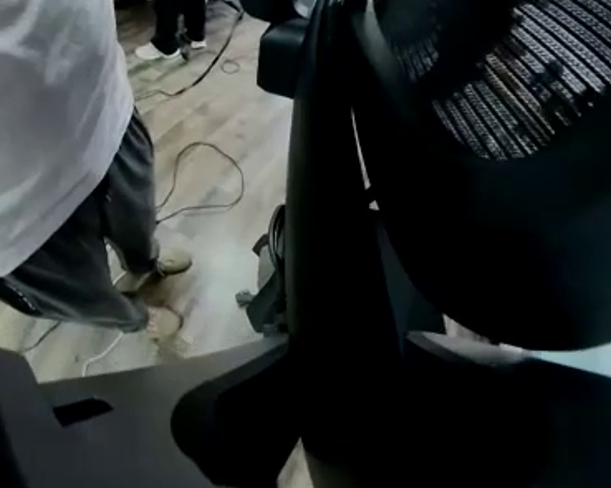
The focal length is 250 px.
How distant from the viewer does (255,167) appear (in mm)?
1565

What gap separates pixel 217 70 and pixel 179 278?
1.709 metres

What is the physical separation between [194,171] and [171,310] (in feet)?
2.607

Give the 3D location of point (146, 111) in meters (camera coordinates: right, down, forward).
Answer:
(-1.135, -0.855, 1.480)

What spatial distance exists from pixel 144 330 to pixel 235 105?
157.0 centimetres

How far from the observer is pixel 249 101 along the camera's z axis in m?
1.756

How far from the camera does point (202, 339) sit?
1163 millimetres

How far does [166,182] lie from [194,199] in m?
0.200

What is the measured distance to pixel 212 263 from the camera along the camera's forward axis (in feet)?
4.252

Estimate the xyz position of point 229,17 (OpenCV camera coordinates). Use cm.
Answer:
(-100.7, -250.3, 216.0)

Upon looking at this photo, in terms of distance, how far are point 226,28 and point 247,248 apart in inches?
94.88

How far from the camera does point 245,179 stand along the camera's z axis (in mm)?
1516

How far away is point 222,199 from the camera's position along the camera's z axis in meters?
1.430

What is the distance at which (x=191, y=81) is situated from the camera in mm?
1673

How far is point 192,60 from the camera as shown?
1760mm

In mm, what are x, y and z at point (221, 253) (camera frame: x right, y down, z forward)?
(-445, 57, 1326)

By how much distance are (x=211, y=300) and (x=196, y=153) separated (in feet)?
2.947

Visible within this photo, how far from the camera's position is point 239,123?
1657 millimetres
